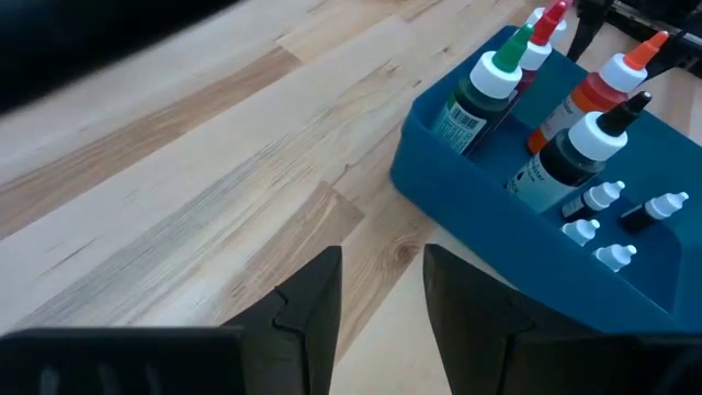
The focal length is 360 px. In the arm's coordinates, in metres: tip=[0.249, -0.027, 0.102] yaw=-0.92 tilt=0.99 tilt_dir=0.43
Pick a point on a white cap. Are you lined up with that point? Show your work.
White cap: at (496, 82)
Where the gripper would land if lowered vertically: (309, 344)
Error right in the picture ≈ 0.083 m
Error up in the picture ≈ 0.134 m
Picture right, in the arm's axes = (cos(yaw), sin(yaw)) = (cos(-0.92), sin(-0.92)) = (0.606, -0.796)
Picture up, in the arm's axes = (-sin(yaw), cos(yaw)) = (0.796, 0.606)
Move = error right × picture right + error up × picture up = 0.083 × (0.606, -0.796) + 0.134 × (0.796, 0.606) = (0.157, 0.015) m
Goal = tip + move = (0.249, -0.027) + (0.157, 0.015) = (0.406, -0.012) m
Length of the move = √(0.157² + 0.015²) = 0.158 m
Lined up (within 0.02 m)? 0.158 ≥ 0.02, so no
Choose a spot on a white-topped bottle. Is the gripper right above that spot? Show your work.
White-topped bottle: at (615, 256)
Where the gripper would land if lowered vertically: (309, 344)
Error right in the picture ≈ 0.194 m
Error up in the picture ≈ 0.058 m
Picture right, in the arm's axes = (cos(yaw), sin(yaw)) = (cos(-0.92), sin(-0.92)) = (0.606, -0.796)
Picture up, in the arm's axes = (-sin(yaw), cos(yaw)) = (0.796, 0.606)
Move = error right × picture right + error up × picture up = 0.194 × (0.606, -0.796) + 0.058 × (0.796, 0.606) = (0.164, -0.119) m
Goal = tip + move = (0.249, -0.027) + (0.164, -0.119) = (0.413, -0.146) m
Length of the move = √(0.164² + (-0.119)²) = 0.203 m
Lined up (within 0.02 m)? 0.203 ≥ 0.02, so no
